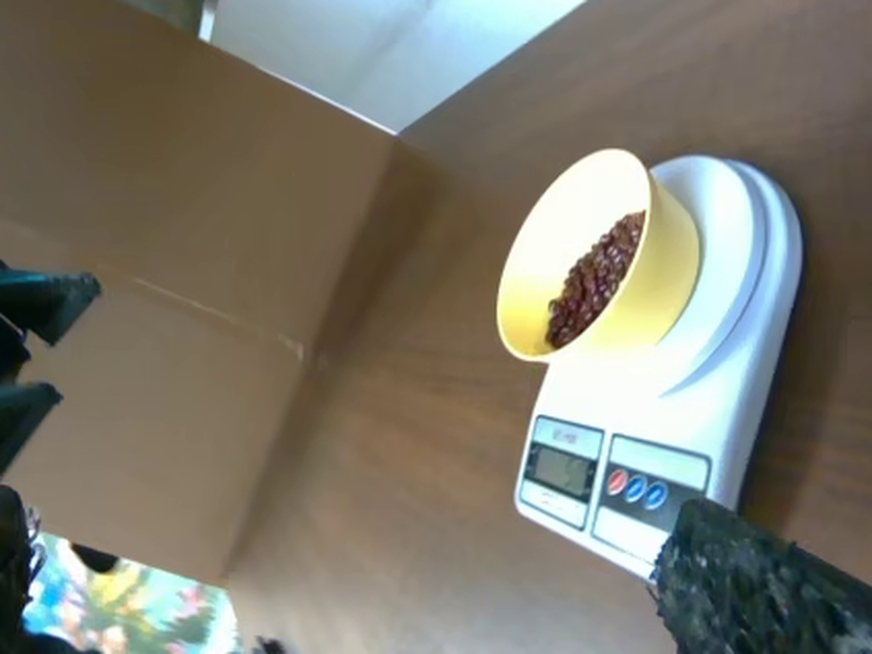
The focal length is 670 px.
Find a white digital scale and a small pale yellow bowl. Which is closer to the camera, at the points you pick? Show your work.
White digital scale: at (646, 417), depth ~ 33.8 cm
Small pale yellow bowl: at (605, 188), depth ~ 37.9 cm
Compare the depths: 33.8 < 37.9
Answer: white digital scale
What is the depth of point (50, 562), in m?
2.306
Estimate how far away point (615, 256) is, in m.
0.381
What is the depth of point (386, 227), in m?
0.997
